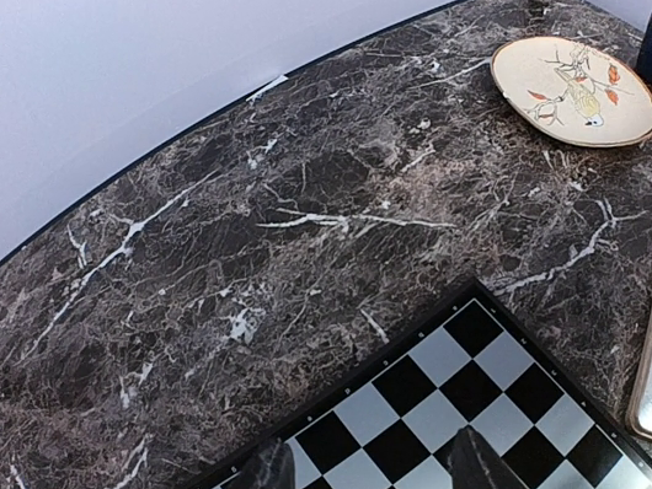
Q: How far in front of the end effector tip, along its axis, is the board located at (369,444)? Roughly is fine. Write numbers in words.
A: one hundred seven millimetres
